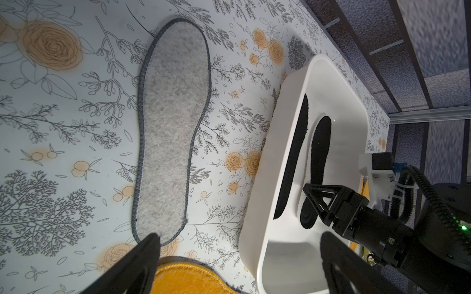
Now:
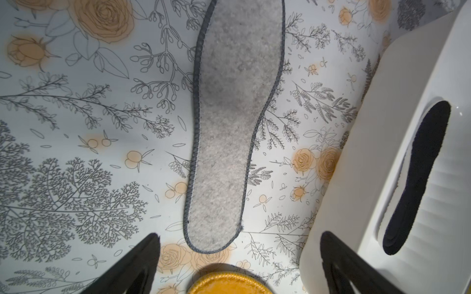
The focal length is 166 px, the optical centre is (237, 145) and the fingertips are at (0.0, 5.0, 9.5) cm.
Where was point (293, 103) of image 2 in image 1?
[222, 118]
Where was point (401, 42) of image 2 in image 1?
[289, 78]
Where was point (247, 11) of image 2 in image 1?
[180, 53]
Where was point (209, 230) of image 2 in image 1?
[156, 226]
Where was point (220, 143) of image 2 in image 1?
[163, 150]
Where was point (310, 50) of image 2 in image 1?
[231, 81]
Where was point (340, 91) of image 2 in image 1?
[256, 109]
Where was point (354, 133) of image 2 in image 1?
[269, 139]
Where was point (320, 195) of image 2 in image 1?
[250, 187]
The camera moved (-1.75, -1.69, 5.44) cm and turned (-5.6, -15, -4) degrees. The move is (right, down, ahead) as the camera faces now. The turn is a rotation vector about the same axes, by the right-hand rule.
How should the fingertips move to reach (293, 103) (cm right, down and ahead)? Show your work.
In image 1: (222, 118)
Lens distortion: small
With the camera's turn undone = (222, 118) rotated by (5.6, 15, 4) degrees = (269, 101)
Shift in x = 269 - 293 = -24 px
Pixels from centre = 269 - 237 = 32 px
Depth = (focal length * move right - pixels from centre * move ahead) / shift = (166 * (-1.75) - 32 * 5.44) / (-24) = (-290.5 - 174.08) / (-24) = -464.58 / (-24) = 19.4 cm
Right of the camera ~ 6.5 cm
Down from the camera ~ -4.7 cm
From the fingertips = (right, down, depth) - fingertips = (6.5, -4.7, 19.4) - (0.0, 5.0, 9.5) = (6.5, -9.7, 9.9) cm
Between the fingers? no
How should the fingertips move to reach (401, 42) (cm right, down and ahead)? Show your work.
In image 1: (289, 78)
Lens distortion: small
With the camera's turn undone = (289, 78) rotated by (5.6, 15, 4) degrees = (353, 53)
Shift in x = 353 - 401 = -48 px
Pixels from centre = 353 - 237 = 116 px
Depth = (focal length * move right - pixels from centre * move ahead) / shift = (166 * (-1.75) - 116 * 5.44) / (-48) = (-290.5 - 631.04) / (-48) = -921.54 / (-48) = 19.2 cm
Right of the camera ~ 19.1 cm
Down from the camera ~ -11.3 cm
From the fingertips = (right, down, depth) - fingertips = (19.1, -11.3, 19.2) - (0.0, 5.0, 9.5) = (19.1, -16.3, 9.7) cm
Between the fingers? no
